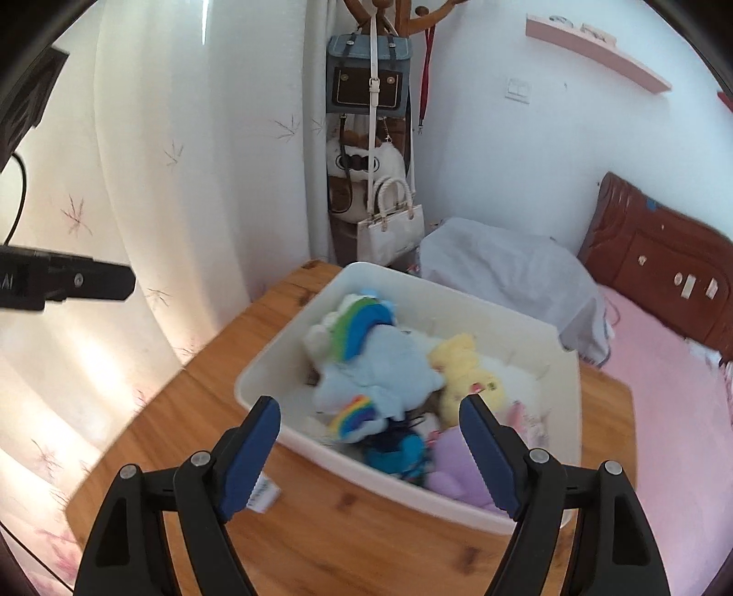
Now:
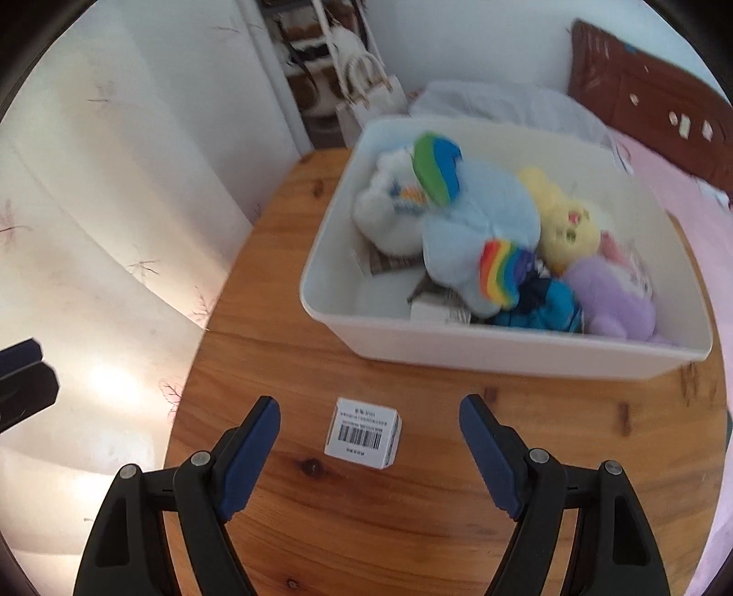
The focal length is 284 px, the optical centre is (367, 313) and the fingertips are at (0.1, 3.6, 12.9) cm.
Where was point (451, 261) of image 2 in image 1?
[325, 401]
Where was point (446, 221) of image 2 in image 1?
[338, 372]
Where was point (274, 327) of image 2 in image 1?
[227, 390]
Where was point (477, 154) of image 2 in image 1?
[421, 317]
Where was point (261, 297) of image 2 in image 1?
[227, 365]
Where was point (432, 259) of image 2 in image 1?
[316, 395]
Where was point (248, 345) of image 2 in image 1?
[205, 394]
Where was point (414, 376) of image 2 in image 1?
[300, 464]
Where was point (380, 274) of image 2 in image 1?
[311, 386]
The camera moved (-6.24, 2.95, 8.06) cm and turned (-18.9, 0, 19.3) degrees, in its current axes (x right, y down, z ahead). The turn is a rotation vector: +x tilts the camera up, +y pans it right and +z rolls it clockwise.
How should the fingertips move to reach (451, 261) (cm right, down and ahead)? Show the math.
Match in image 1: (325, 401)
Lens distortion: small
Without the rotation = (325, 401) rotated by (18.9, 0, -19.3) degrees = (342, 315)
Disparity in x = 342 - 451 = -109 px
Pixels from centre = 342 - 367 = -25 px
Depth = (focal length × move right - pixels from centre × move ahead) / disparity = (284 × (-6.24) - (-25) × 8.06) / (-109) = (-1772.16 - (-201.5)) / (-109) = -1570.66 / (-109) = 14.4 cm
Right of the camera ≈ 4.5 cm
Down from the camera ≈ -2.8 cm
From the fingertips = (right, down, depth) - fingertips = (4.5, -2.8, 14.4) - (0.1, 3.6, 12.9) = (4.4, -6.4, 1.5) cm
Between the fingers? no
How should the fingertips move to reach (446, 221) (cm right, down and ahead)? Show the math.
Match in image 1: (338, 372)
Lens distortion: small
Without the rotation = (338, 372) rotated by (18.9, 0, -19.3) degrees = (344, 285)
Disparity in x = 344 - 446 = -102 px
Pixels from centre = 344 - 367 = -23 px
Depth = (focal length × move right - pixels from centre × move ahead) / disparity = (284 × (-6.24) - (-23) × 8.06) / (-102) = (-1772.16 - (-185.38)) / (-102) = -1586.78 / (-102) = 15.6 cm
Right of the camera ≈ 4.6 cm
Down from the camera ≈ -5.4 cm
From the fingertips = (right, down, depth) - fingertips = (4.6, -5.4, 15.6) - (0.1, 3.6, 12.9) = (4.5, -9.0, 2.7) cm
Between the fingers? no
